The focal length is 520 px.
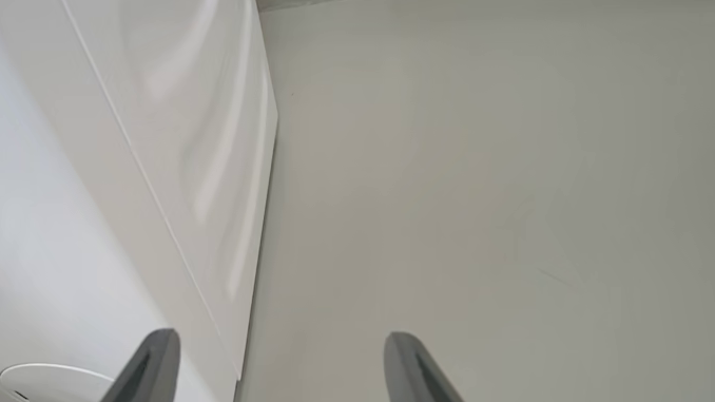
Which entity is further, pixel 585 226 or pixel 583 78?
pixel 583 78

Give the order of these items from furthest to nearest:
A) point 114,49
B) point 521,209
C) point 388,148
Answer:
point 388,148 → point 521,209 → point 114,49

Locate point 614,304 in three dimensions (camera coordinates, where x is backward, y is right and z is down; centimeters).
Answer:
(-44.5, 20.6, 8.5)

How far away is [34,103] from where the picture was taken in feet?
0.545

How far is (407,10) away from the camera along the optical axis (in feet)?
2.682

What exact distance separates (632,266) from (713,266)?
0.061m

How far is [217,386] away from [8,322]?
0.145 m

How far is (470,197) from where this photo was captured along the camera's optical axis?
541mm

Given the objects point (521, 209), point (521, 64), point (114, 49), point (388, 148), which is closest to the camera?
point (114, 49)

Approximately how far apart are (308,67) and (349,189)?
0.259 meters

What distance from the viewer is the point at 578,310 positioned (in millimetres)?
443

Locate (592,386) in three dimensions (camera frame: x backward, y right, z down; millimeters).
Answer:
(-397, 173, 138)

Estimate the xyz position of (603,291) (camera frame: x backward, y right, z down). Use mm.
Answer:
(-454, 202, 77)

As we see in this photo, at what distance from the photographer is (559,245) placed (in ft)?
1.611

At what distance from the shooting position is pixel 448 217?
1.716 ft

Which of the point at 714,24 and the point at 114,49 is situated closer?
the point at 114,49

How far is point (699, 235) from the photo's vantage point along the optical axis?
1.599 ft

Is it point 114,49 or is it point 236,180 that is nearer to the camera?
point 114,49

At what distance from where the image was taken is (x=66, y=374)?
30.3cm

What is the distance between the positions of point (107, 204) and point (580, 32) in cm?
67.8

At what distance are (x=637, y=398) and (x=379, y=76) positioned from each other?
18.48 inches

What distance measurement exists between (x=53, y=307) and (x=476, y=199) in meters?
0.405

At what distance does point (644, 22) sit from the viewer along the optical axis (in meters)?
0.727
